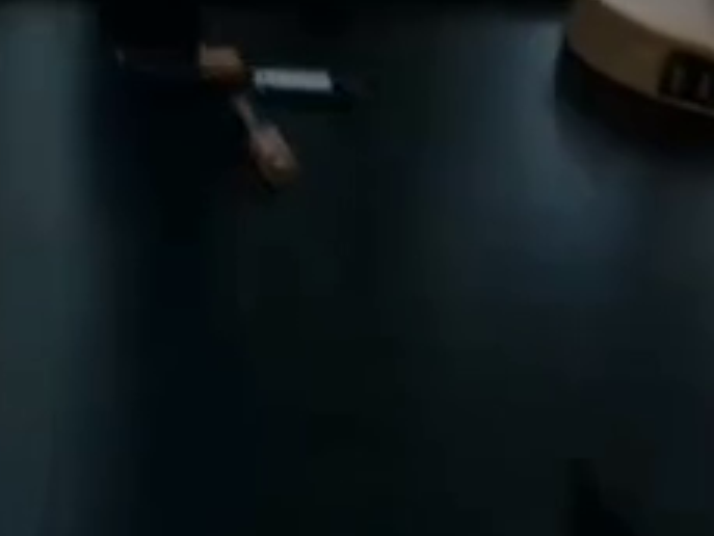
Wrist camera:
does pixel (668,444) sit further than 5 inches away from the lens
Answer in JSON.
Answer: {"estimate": true}
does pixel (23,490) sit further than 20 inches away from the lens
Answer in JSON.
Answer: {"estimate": false}
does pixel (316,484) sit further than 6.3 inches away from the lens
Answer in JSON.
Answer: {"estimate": true}
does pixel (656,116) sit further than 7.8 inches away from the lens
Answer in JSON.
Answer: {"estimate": true}
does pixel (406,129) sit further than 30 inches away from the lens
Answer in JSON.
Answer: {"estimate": false}
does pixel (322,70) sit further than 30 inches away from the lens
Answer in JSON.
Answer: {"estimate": false}
